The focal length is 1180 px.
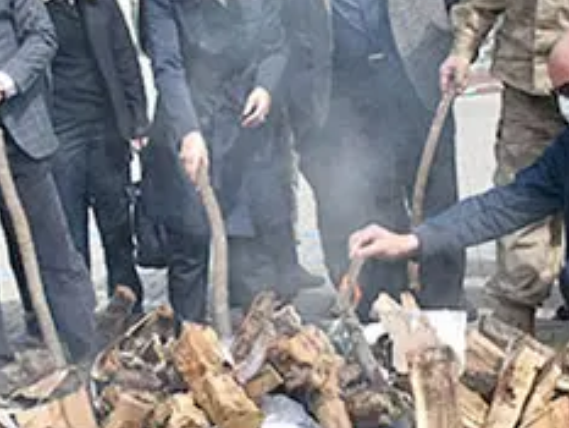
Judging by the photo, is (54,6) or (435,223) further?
(54,6)

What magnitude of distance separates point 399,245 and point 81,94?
7.23 ft

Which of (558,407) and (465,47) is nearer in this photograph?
(558,407)

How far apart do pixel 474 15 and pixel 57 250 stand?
2082 millimetres

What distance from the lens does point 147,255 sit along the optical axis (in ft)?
18.6

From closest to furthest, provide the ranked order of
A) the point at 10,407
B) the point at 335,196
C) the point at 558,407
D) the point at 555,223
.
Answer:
the point at 558,407, the point at 10,407, the point at 555,223, the point at 335,196

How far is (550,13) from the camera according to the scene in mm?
4661

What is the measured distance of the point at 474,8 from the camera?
16.5 ft

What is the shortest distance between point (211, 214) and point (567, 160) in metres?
1.46

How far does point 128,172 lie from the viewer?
6013 millimetres

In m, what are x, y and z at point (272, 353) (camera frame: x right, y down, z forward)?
(-0.04, 0.42, 3.60)

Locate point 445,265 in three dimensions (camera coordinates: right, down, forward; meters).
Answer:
(0.74, 0.23, 5.48)

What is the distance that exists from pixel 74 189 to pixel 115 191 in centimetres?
25

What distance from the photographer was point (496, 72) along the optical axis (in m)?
4.89

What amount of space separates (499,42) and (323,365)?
1.97m

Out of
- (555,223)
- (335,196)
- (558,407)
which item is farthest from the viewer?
(335,196)

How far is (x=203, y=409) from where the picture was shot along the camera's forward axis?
347cm

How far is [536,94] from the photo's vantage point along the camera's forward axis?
4773 millimetres

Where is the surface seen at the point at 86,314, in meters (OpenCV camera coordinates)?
(-0.89, 0.45, 5.29)

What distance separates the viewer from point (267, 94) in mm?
5351

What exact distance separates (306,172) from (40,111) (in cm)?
144

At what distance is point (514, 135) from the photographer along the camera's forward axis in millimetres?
4932
